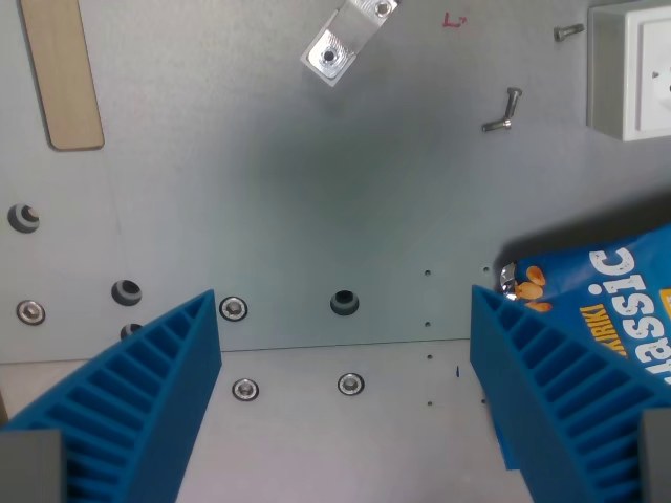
Locate a wooden strip and estimate the distance from the camera (centimetres).

(63,73), 30.6 cm

Camera distance of the bright metal bracket?

approximately 29.9 cm

Where in the image can you see the blue snack bag?

(598,300)

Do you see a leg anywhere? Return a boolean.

false

Can you tell how far the spot at pixel (346,159) is from the camera?

approximately 32.5 cm

Find the white box. Give the pixel, then the depth in centimetres.

(634,69), 27.6 cm

